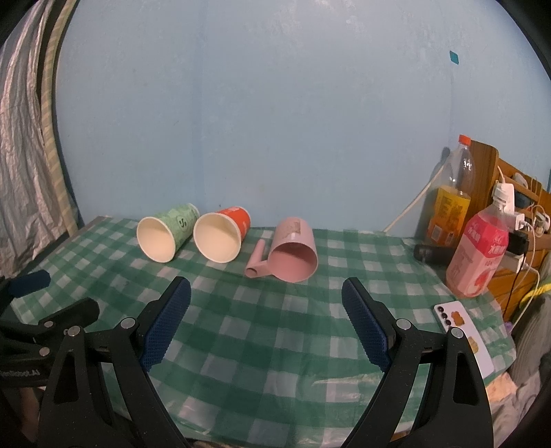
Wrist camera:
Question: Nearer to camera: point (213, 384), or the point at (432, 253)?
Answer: point (213, 384)

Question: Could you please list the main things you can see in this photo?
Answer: Paper cups, bottles, a curtain, a patterned cloth and gripper fingers

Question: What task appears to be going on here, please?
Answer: Possibly picking up or arranging cups

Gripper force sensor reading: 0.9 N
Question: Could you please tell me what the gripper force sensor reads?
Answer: 0.9 N

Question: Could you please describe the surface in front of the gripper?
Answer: It is a flat surface covered with a green checked cloth.

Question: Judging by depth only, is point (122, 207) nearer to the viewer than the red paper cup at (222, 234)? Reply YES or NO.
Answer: NO

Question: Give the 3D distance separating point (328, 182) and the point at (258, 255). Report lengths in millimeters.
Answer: 200

